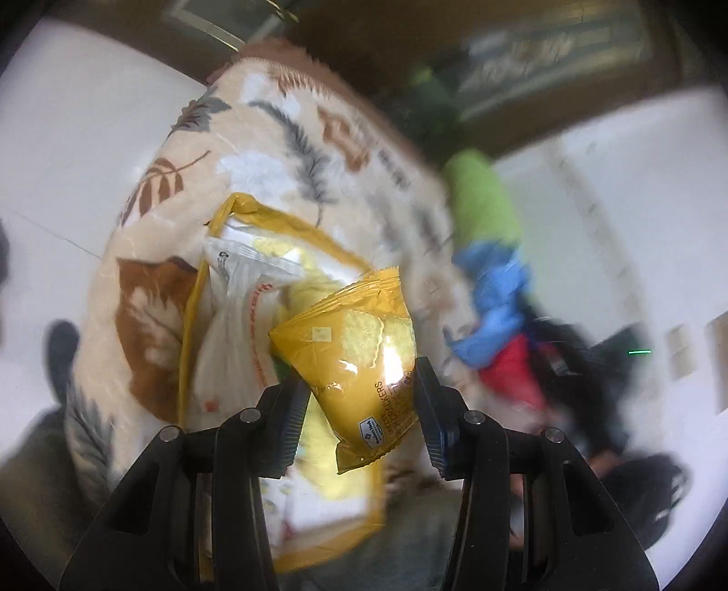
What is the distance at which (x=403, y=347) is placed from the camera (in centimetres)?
12.0

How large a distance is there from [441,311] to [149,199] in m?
0.52

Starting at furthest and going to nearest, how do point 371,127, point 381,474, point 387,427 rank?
point 371,127 > point 381,474 > point 387,427

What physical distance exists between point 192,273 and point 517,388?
2.100ft

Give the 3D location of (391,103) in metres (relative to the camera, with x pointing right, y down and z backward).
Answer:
(0.117, -0.736, -0.876)

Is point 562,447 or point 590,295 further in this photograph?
point 590,295

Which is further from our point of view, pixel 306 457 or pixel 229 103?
pixel 229 103

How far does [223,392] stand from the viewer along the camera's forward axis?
144 mm

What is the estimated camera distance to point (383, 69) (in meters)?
0.74

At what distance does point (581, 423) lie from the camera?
0.538 ft

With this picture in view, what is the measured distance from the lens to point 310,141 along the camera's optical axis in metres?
0.34

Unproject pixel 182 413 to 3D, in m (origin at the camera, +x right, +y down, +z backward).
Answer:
(-0.102, 0.067, -0.127)

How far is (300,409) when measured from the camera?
3.71 inches

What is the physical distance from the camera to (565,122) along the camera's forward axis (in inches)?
31.77

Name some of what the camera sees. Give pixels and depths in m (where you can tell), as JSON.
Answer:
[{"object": "clear plastic pack", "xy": [237, 318]}, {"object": "leaf-print blanket", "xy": [255, 150], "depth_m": 0.266}, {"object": "yellow cracker packet", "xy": [364, 363], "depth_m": 0.114}, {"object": "yellow-rimmed storage bag", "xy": [241, 203], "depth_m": 0.196}]

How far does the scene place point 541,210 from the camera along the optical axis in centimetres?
95.1

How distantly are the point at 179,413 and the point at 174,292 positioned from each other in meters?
0.09

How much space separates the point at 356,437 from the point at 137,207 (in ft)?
0.79
